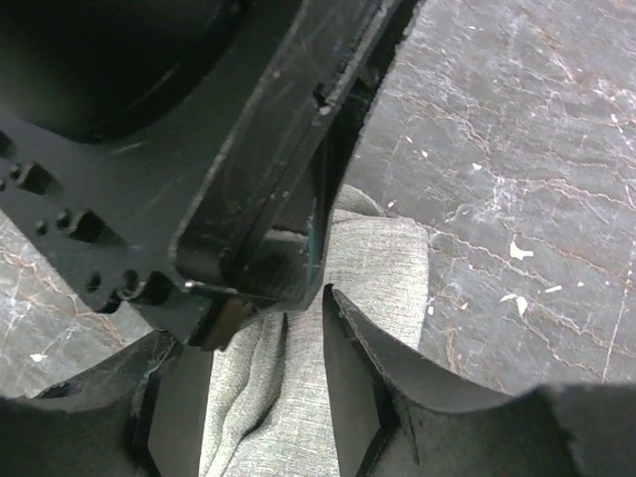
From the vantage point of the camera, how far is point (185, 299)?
6.9cm

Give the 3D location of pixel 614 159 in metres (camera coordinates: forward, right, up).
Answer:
(0.255, 0.148, 0.039)

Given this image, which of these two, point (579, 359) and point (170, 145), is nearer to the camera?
point (170, 145)

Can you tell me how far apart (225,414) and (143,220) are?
147 millimetres

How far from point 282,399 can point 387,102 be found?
15.6 centimetres

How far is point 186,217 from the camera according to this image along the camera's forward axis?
0.063 metres

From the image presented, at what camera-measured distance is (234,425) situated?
0.625ft

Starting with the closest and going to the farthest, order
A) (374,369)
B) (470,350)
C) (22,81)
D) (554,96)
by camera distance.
(22,81) → (374,369) → (470,350) → (554,96)

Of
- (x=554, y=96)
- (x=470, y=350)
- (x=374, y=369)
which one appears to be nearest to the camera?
(x=374, y=369)

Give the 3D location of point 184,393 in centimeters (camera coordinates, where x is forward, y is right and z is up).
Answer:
(9.1, -2.6, -3.0)

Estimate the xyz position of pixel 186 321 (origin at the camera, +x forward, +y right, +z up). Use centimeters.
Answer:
(6.9, -1.9, -1.2)

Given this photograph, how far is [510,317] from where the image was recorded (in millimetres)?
228

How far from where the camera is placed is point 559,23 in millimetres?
275

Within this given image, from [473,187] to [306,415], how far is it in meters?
0.136

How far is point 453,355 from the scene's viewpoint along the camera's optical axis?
22.1 centimetres

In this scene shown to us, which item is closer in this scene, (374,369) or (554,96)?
(374,369)

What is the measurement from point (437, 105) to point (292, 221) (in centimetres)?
16.4

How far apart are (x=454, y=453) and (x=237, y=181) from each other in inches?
1.67

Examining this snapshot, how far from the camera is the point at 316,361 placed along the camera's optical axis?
191 mm

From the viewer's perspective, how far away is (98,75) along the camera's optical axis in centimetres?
5.9

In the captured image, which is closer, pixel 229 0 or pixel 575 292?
pixel 229 0

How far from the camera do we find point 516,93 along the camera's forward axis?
26.1 centimetres

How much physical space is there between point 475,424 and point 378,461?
3.1cm
